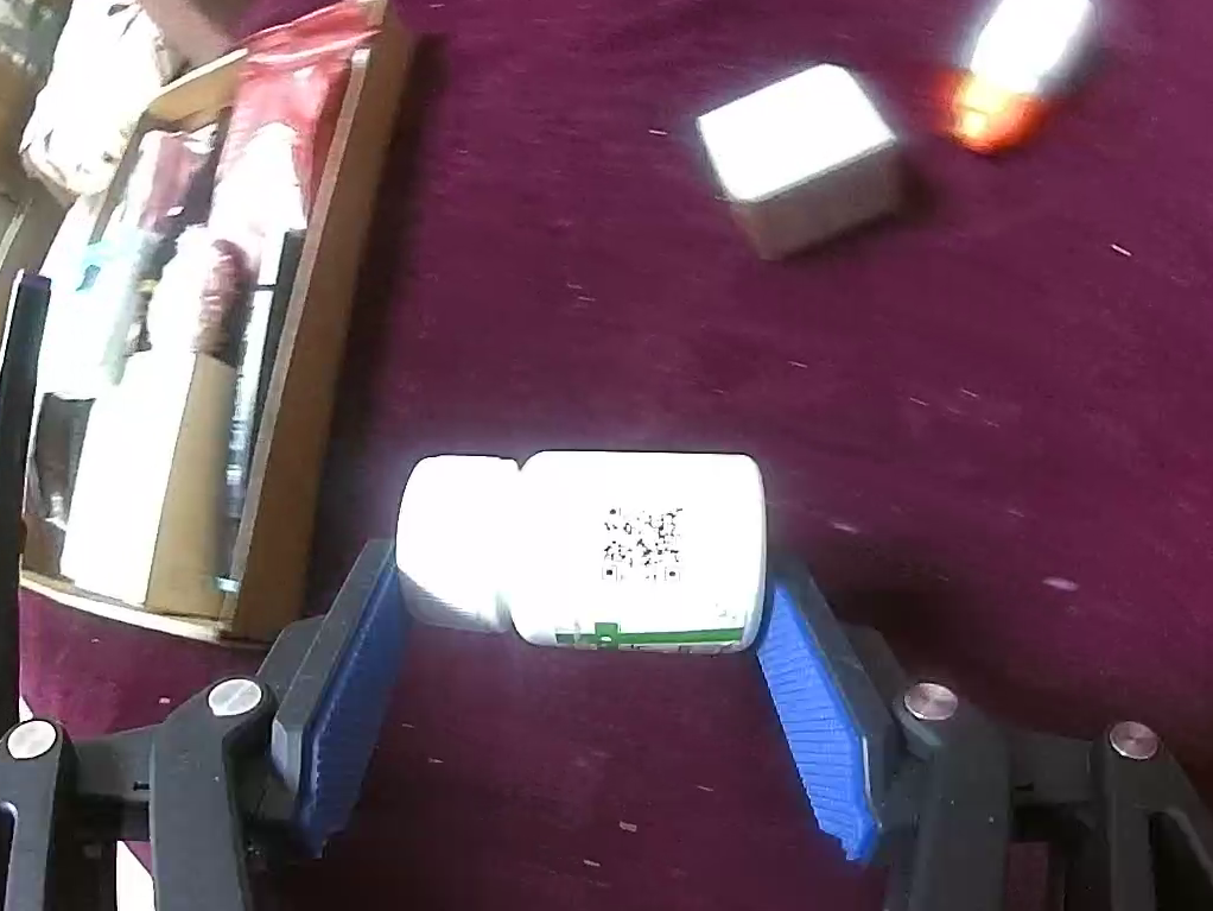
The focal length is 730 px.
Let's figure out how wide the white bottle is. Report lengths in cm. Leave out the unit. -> 3.2
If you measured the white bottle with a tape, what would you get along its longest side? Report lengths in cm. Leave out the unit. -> 6.0
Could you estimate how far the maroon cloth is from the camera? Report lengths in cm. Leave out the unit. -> 14.9
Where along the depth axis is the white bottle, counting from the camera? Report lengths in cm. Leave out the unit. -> 11.0
